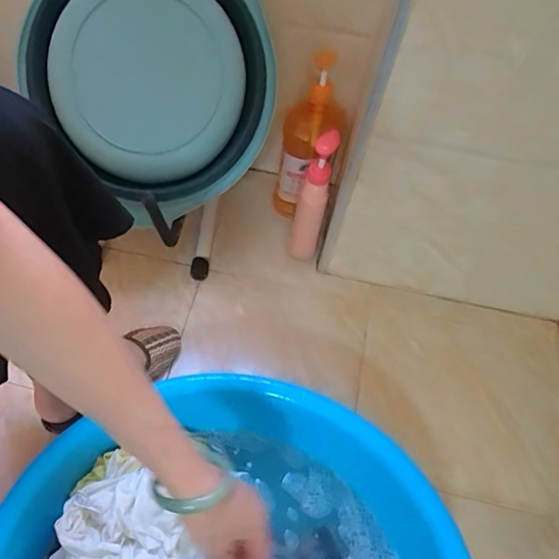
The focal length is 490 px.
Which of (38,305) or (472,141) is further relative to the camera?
(472,141)

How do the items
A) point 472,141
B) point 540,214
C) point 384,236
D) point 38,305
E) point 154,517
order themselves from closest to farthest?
point 38,305 < point 154,517 < point 472,141 < point 540,214 < point 384,236

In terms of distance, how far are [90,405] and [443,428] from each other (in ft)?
1.936

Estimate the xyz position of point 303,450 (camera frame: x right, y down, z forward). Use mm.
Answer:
(28, 222, 614)

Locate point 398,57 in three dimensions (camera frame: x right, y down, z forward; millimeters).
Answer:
(130, -248, 629)

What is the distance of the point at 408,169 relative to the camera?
2.397ft

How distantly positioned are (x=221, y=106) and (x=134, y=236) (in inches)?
10.94

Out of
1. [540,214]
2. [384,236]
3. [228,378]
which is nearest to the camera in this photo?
[228,378]

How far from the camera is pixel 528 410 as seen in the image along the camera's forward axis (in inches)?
30.76

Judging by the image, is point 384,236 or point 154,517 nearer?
point 154,517

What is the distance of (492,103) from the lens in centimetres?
64.6

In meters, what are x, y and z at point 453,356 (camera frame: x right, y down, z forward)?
(0.277, 0.132, 0.832)

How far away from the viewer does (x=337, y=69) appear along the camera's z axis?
87.7 centimetres

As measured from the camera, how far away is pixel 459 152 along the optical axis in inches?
27.53

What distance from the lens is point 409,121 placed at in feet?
2.240

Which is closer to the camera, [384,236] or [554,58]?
[554,58]

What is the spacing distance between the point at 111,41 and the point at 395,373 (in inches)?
25.55

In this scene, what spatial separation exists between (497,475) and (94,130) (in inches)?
30.11

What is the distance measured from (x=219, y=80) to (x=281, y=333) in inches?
15.62

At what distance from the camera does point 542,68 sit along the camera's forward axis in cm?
60.7

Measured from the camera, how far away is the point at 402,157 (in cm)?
71.4

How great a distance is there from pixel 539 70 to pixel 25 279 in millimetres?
585

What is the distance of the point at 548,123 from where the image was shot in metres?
0.652
